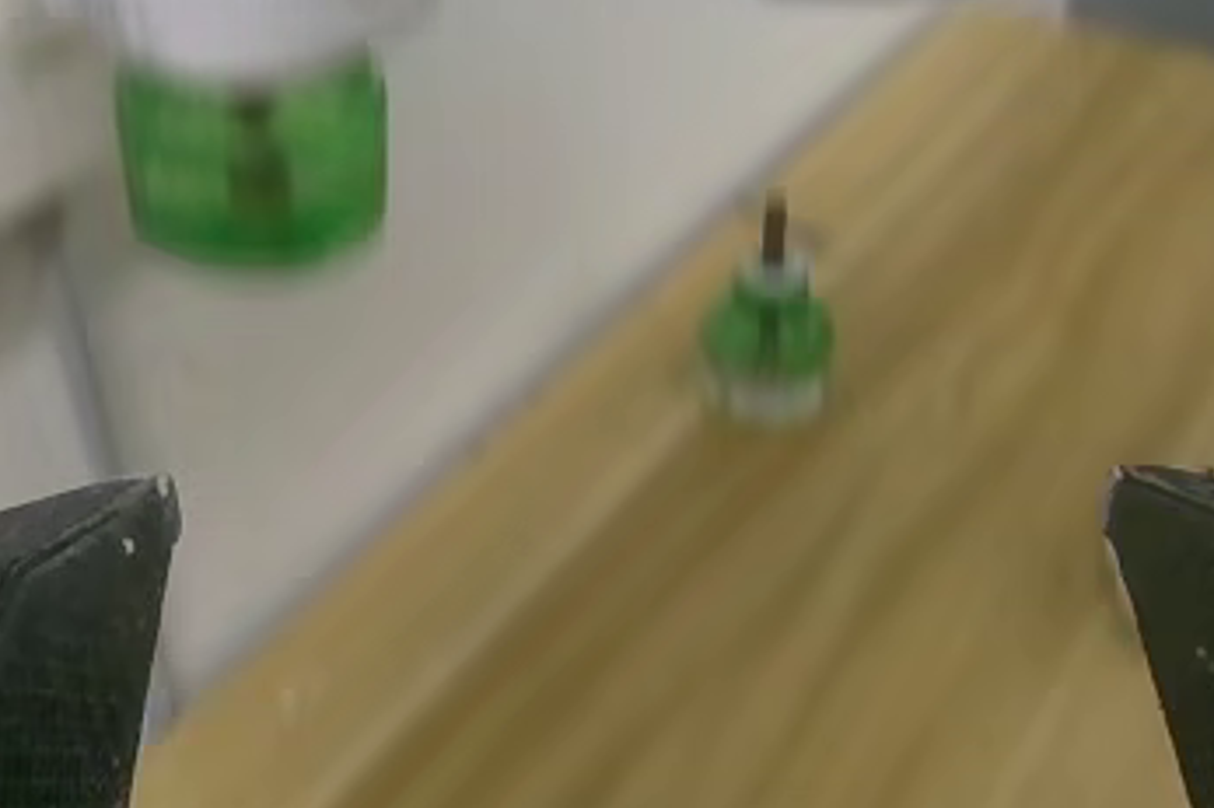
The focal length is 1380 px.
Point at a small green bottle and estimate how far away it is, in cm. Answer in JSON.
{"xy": [771, 337], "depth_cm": 44.2}
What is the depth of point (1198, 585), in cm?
9.1
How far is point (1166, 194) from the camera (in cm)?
54.7
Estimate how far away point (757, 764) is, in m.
0.363
